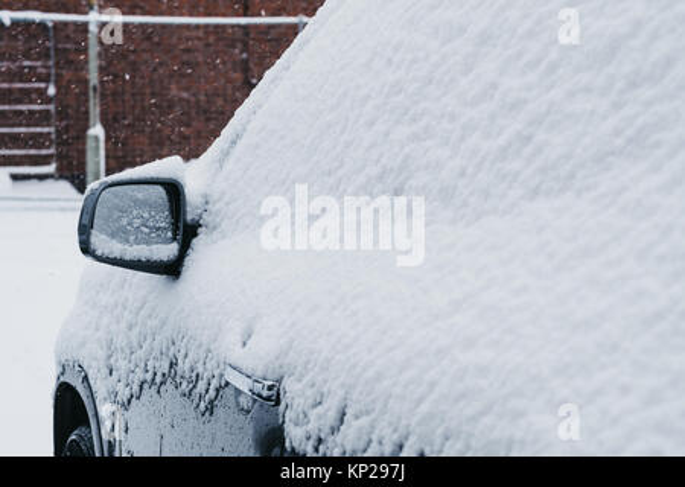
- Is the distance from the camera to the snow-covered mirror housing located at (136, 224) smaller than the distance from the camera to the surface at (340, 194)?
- No
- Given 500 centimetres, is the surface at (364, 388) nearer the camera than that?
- Yes
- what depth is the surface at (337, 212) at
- ~264.1 centimetres
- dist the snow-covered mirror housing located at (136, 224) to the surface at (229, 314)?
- ~48.9 centimetres
